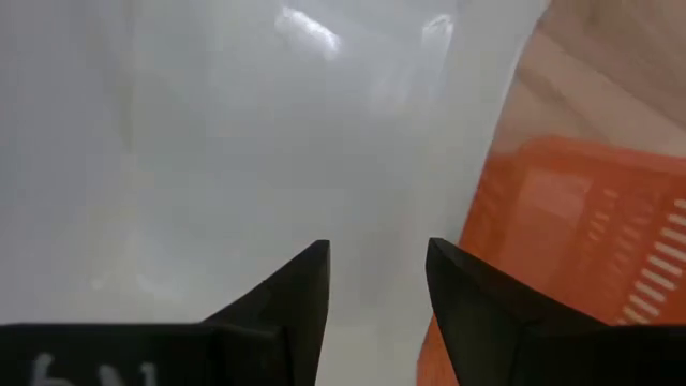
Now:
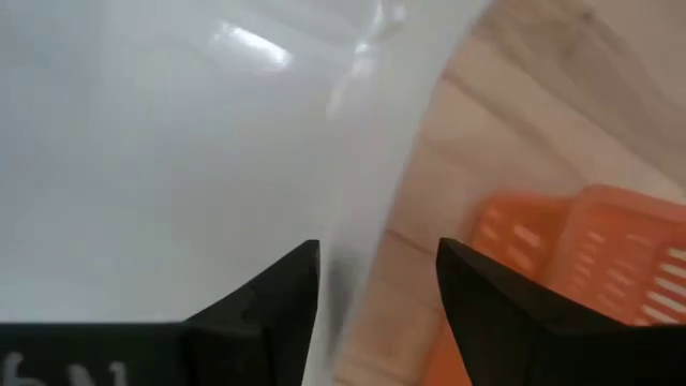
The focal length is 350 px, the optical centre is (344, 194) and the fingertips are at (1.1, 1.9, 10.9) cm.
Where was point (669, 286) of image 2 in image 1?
[674, 236]
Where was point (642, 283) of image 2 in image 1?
[650, 234]
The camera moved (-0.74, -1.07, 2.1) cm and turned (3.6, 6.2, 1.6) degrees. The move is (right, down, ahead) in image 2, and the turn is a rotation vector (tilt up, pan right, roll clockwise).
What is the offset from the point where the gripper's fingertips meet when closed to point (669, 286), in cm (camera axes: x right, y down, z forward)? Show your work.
In image 1: (674, 236)
Lens distortion: small
Without the rotation = (674, 236) rotated by (-3.6, -6.2, -1.6) degrees = (612, 246)
Parallax in x = 612 - 669 = -57 px
Pixels from centre = 612 - 344 = 268 px
Depth = (focal length × move right - pixels from centre × move ahead) / parallax = (350 × (-0.74) - 268 × 2.1) / (-57) = (-259 - 562.8) / (-57) = -821.8 / (-57) = 14.4 cm
Right of the camera ≈ 13.6 cm
Down from the camera ≈ 3.9 cm
Offset = (right, down, depth) - fingertips = (13.6, 3.9, 14.4) - (1.1, 1.9, 10.9) = (12.5, 2.0, 3.5) cm
Between the fingers? no
